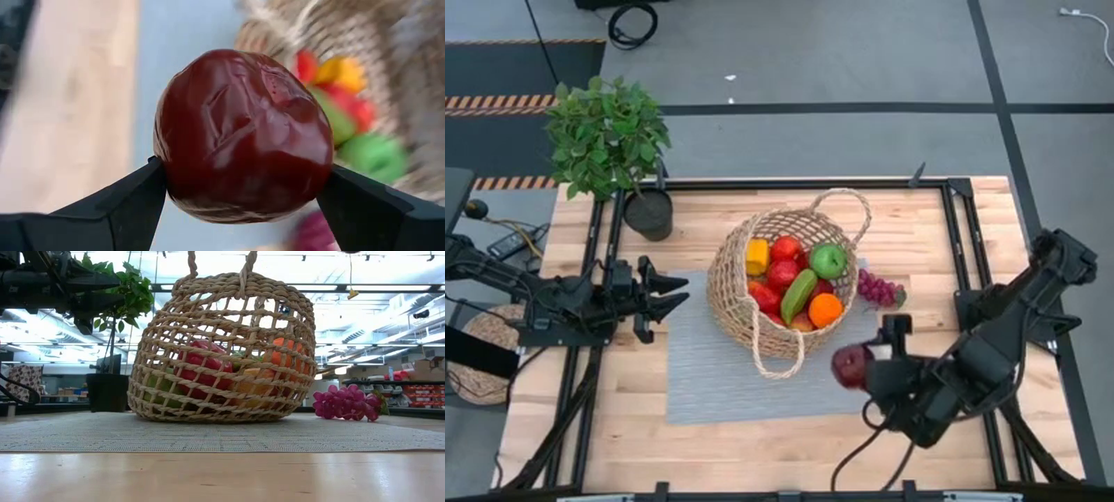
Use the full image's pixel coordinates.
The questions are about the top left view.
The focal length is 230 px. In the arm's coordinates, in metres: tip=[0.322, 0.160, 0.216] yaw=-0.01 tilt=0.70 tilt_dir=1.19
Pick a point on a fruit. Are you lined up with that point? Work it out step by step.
Fruit: at (170, 174)
Spot straight below the gripper: (243, 165)
Gap right in the image ≈ -0.035 m
Gap up in the image ≈ -0.005 m
Image right, in the arm's axes = (cos(yaw), sin(yaw)) = (cos(-0.01), sin(-0.01)) = (1.000, -0.010)
Image up, in the arm's axes = (-sin(yaw), cos(yaw)) = (0.010, 1.000)
Move = gap right * image right + gap up * image up = -0.035 * (1.000, -0.010) + (-0.005) * (0.010, 1.000) = (-0.035, -0.005) m
Target = tip + move = (0.322, 0.160) + (-0.035, -0.005) = (0.287, 0.155) m
Distance to move = sqrt((-0.035)^2 + (-0.005)^2) = 0.035 m
Lined up (within 0.02 m)? 0.035 >= 0.02, so no
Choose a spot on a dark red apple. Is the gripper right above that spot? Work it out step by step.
Dark red apple: at (243, 136)
Spot straight below the gripper: (243, 165)
Gap right in the image ≈ -0.013 m
Gap up in the image ≈ 0.006 m
Image right, in the arm's axes = (cos(yaw), sin(yaw)) = (cos(-0.01), sin(-0.01)) = (1.000, -0.010)
Image up, in the arm's axes = (-sin(yaw), cos(yaw)) = (0.010, 1.000)
Move = gap right * image right + gap up * image up = -0.013 * (1.000, -0.010) + 0.006 * (0.010, 1.000) = (-0.013, 0.006) m
Target = tip + move = (0.322, 0.160) + (-0.013, 0.006) = (0.309, 0.166) m
Distance to move = sqrt((-0.013)^2 + 0.006^2) = 0.014 m
Lined up (within 0.02 m)? 0.014 < 0.02, so yes
